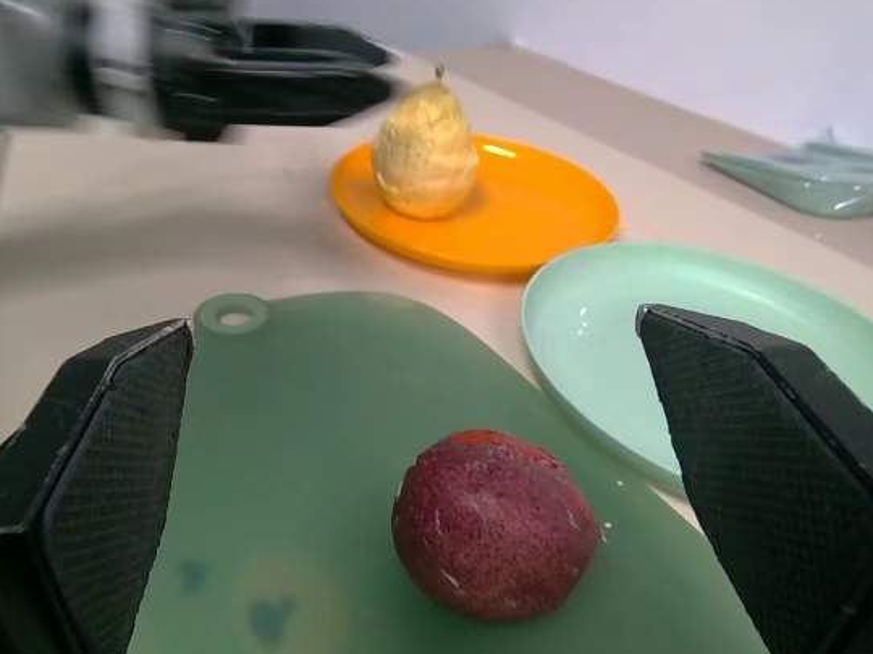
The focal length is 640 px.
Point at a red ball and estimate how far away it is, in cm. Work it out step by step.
Pixel: (495, 524)
Endpoints: (401, 487), (585, 566)
Size in the image = √((585 − 401)² + (566 − 487)²) = 200 px
Real size ≈ 6.2 cm
Distance = focal length × real size ÷ size in the image = 640 × 6.2 ÷ 200 = 19.8 cm
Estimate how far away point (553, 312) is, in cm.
35.0
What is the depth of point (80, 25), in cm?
25.3
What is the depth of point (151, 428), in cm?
8.1
